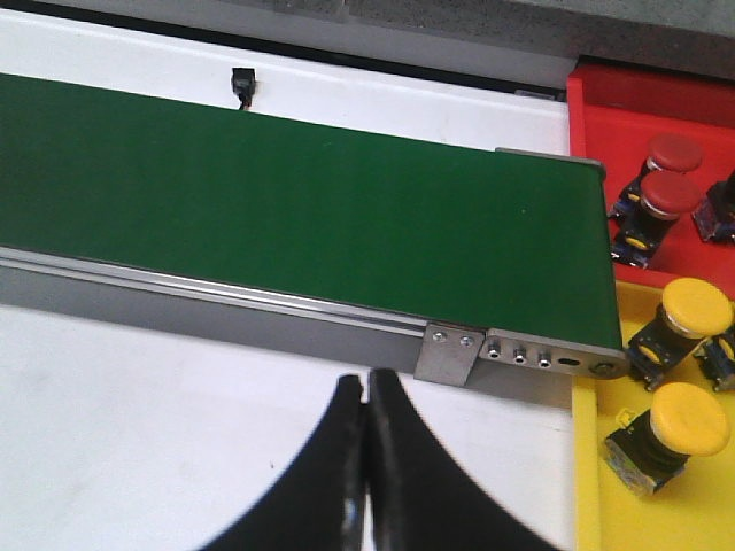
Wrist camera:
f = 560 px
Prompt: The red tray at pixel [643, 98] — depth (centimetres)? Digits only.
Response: 53.3

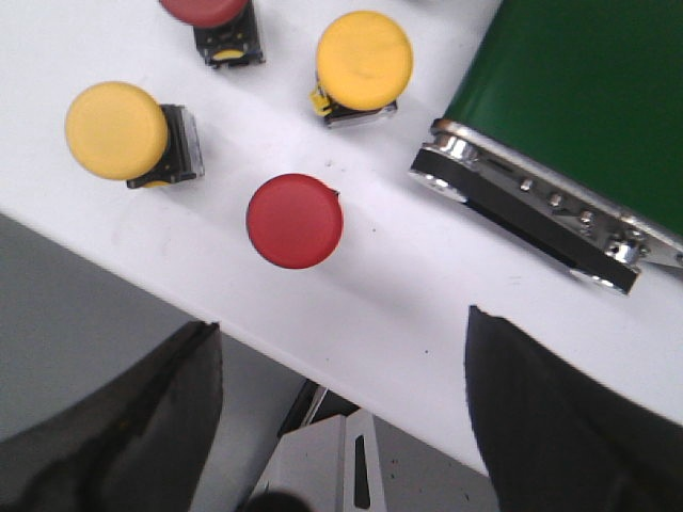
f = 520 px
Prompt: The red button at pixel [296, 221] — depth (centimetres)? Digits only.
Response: 20.6

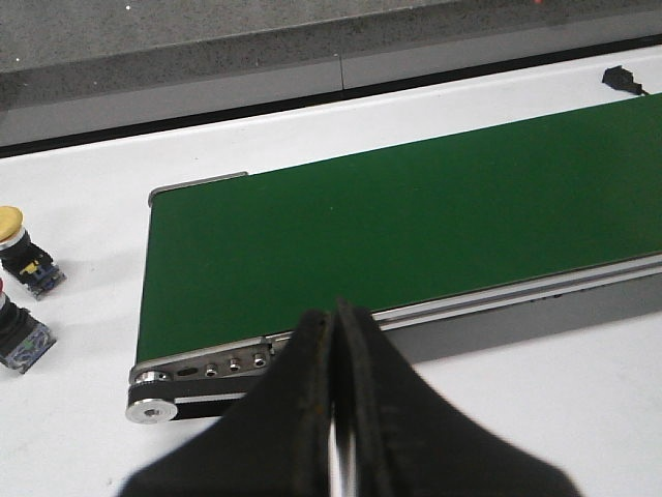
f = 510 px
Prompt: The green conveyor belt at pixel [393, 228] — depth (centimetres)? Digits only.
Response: 35.0

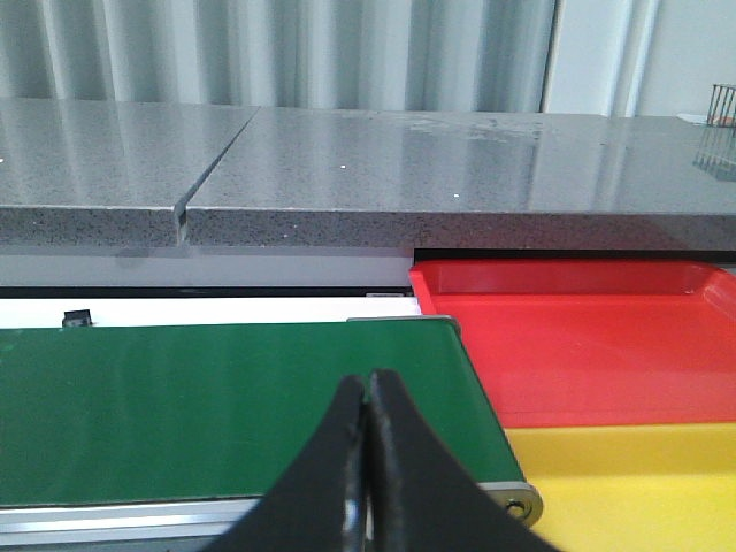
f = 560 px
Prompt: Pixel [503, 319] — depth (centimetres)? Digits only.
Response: 53.7

